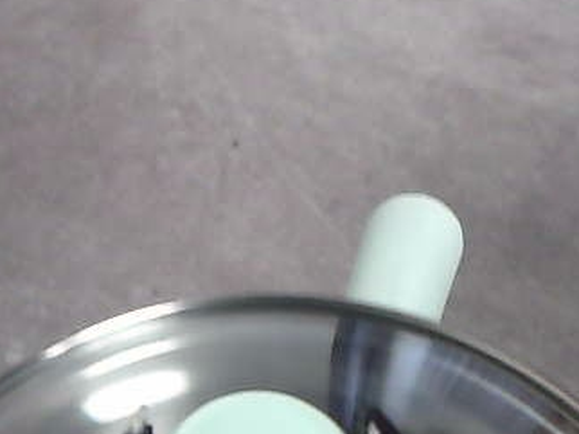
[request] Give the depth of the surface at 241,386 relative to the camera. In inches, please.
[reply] Roughly 7.1 inches
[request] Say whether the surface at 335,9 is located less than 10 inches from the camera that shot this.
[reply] No
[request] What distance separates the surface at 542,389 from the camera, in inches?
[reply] Roughly 6.7 inches
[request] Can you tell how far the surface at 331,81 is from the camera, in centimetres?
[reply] Roughly 54.2 centimetres
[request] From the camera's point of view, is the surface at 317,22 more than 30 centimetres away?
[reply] Yes
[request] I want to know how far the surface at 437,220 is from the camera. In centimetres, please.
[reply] Roughly 25.9 centimetres
